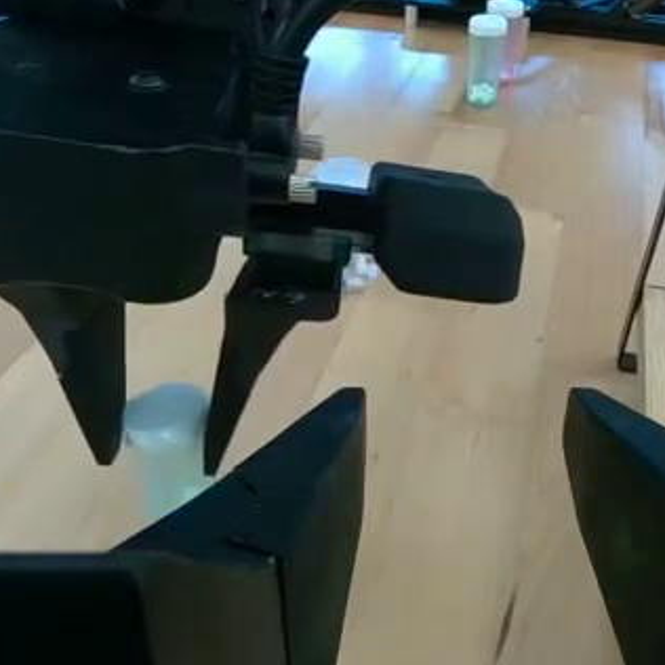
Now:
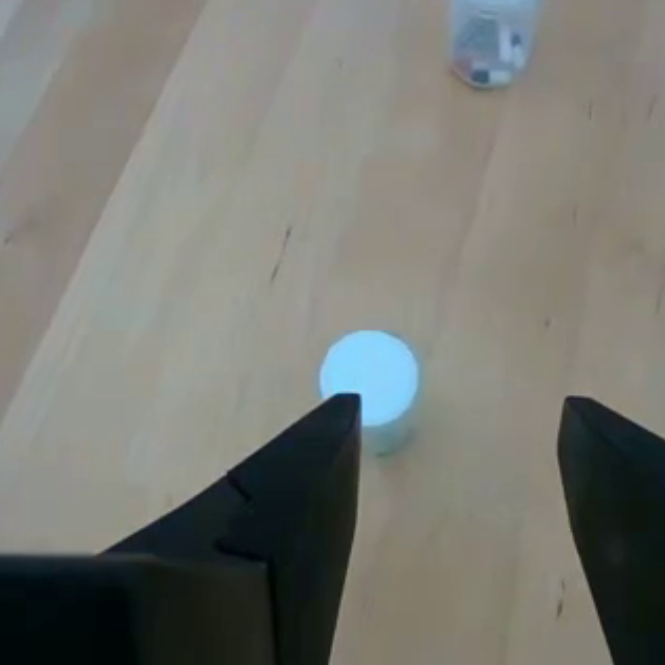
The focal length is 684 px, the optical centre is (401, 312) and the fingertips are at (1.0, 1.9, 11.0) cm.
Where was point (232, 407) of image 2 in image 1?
[73, 521]
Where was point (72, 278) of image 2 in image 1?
out of view
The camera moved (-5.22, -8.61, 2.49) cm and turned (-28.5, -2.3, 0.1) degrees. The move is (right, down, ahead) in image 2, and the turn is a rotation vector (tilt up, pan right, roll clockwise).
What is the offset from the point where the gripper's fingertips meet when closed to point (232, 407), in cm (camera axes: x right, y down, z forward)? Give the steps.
Match in image 1: (73, 521)
Lens distortion: small
Without the rotation = (73, 521) rotated by (28.5, 2.3, -0.1) degrees = (114, 173)
Disparity in y = 173 - 407 = -234 px
Pixels from centre = 173 - 312 = -139 px
Depth = (focal length * move down - pixels from centre * move ahead) / disparity = (684 * (-8.61) - (-139) * 2.49) / (-234) = (-5889.24 - (-346.11)) / (-234) = -5543.13 / (-234) = 23.7 cm
Right of the camera = (x - centre x) * depth / focal length = (232 - 401) * 23.7 / 684 = -5.9 cm
Down from the camera = (y - centre y) * depth / focal length = (407 - 312) * 23.7 / 684 = 3.3 cm
From the fingertips = (right, down, depth) - fingertips = (-5.9, 3.3, 23.7) - (1.0, 1.9, 11.0) = (-6.9, 1.4, 12.7) cm
Between the fingers? no
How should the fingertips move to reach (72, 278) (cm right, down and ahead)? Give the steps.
Match in image 1: out of view, so can't triangulate
Depth: about 26.1 cm
Right of the camera = (x - centre x) * depth / focal length = (72 - 401) * 26.1 / 684 = -12.6 cm
Down from the camera = (y - centre y) * depth / focal length = (278 - 312) * 26.1 / 684 = -1.3 cm
From the fingertips = (right, down, depth) - fingertips = (-12.6, -1.3, 26.1) - (1.0, 1.9, 11.0) = (-13.6, -3.2, 15.1) cm
Between the fingers? no
